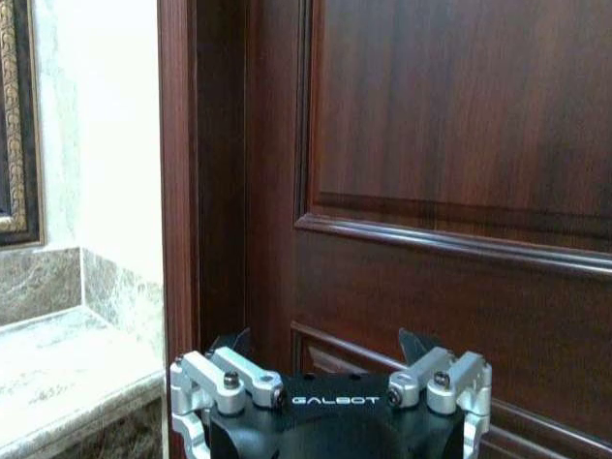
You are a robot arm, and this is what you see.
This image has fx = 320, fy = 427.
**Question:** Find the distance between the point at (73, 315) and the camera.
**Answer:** 69.1cm.

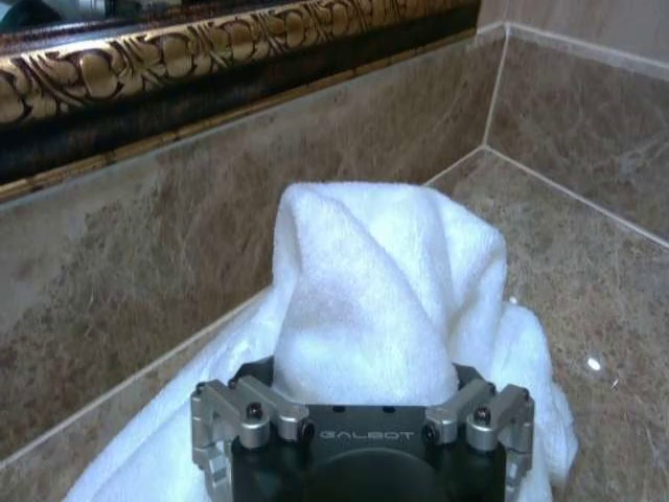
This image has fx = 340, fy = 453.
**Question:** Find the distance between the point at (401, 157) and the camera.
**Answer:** 33.3cm.

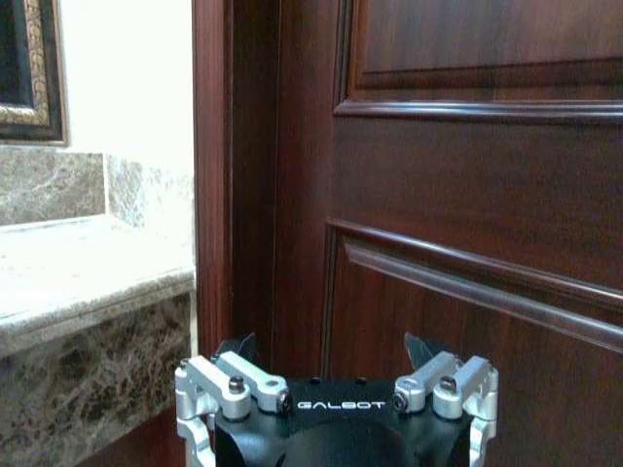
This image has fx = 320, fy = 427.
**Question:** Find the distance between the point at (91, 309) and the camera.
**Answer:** 41.3cm.

